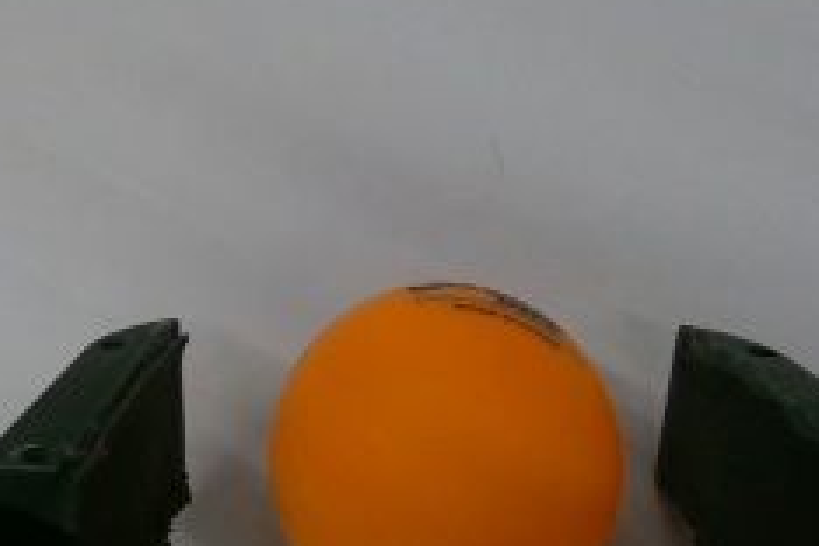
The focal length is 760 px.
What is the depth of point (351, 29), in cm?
14.6
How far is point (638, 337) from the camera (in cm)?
11.3
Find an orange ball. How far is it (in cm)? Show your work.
Position in the image: (446, 460)
Endpoints: (271, 463), (621, 463)
Span in pixels = 621 − 271 = 350 px
Actual span ≈ 3.8 cm
Distance = focal length × actual span / span in pixels = 760 × 3.8 / 350 = 8.3 cm
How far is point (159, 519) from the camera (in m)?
0.09
